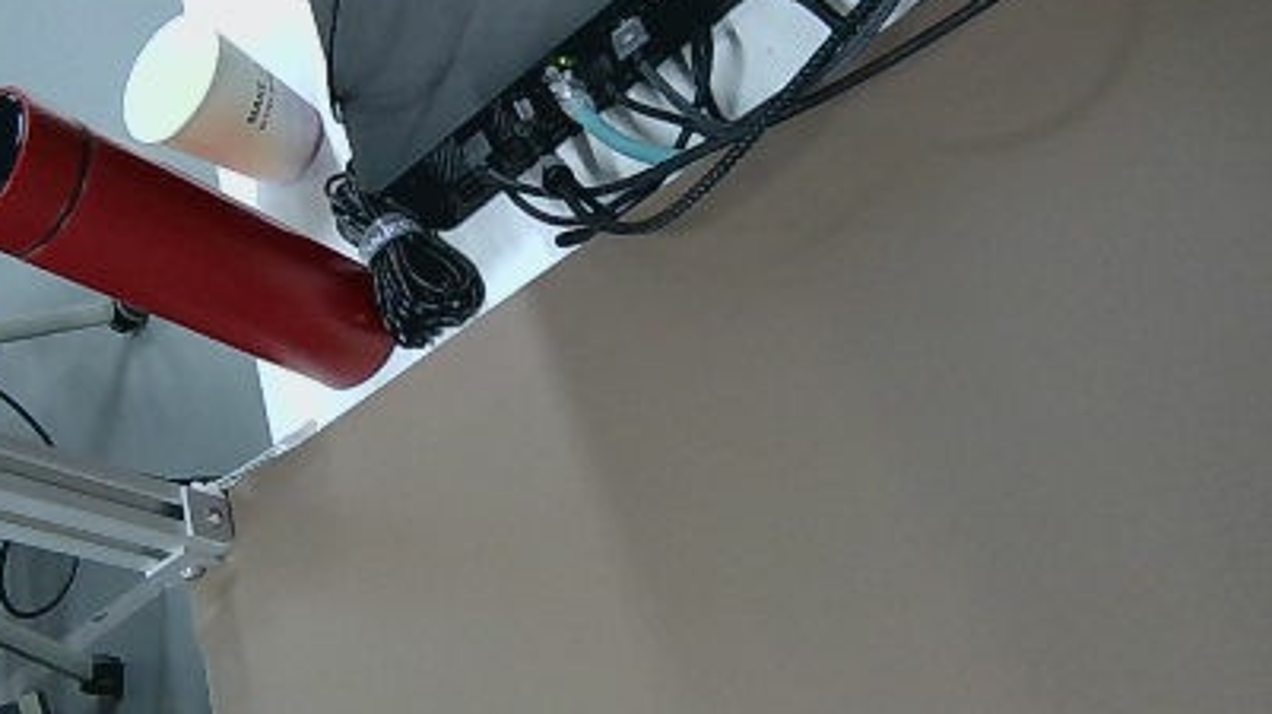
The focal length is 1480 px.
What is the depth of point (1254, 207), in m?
0.438
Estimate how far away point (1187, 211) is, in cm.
45.0
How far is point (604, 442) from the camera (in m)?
0.560
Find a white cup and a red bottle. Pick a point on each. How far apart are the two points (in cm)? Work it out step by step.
White cup: pixel (223, 103), depth ≈ 78.0 cm
Red bottle: pixel (169, 242), depth ≈ 65.0 cm
Gap across the image ≈ 8.3 cm
Depth gap = 78.0 - 65.0 = 13.0 cm
Distance = √(gap across the image² + depth gap²) = √(8.3² + 13.0²) = 15.4 cm
